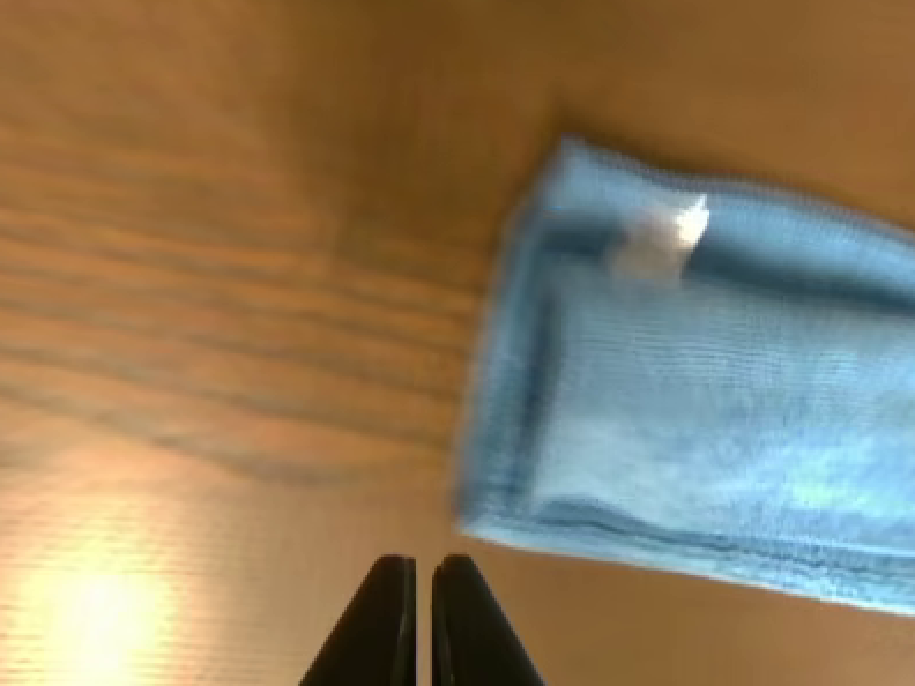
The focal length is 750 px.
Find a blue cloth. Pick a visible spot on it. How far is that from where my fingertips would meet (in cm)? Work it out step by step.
Where the fingertips would meet: at (412, 592), depth: about 9.5 cm
Blue cloth: at (837, 421), depth: about 25.5 cm
Ahead = object depth - fingertip depth = 25.5 - 9.5 = 16.0 cm
Right of the fingertips: about 14.4 cm
Down from the fingertips: about -0.1 cm
Distance = sqrt(ahead^2 + right^2 + down^2) = sqrt(16.0^2 + 14.4^2 + (-0.1)^2) = 21.5 cm
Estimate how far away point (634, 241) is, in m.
0.238
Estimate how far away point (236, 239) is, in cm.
21.8
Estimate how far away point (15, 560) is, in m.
0.215
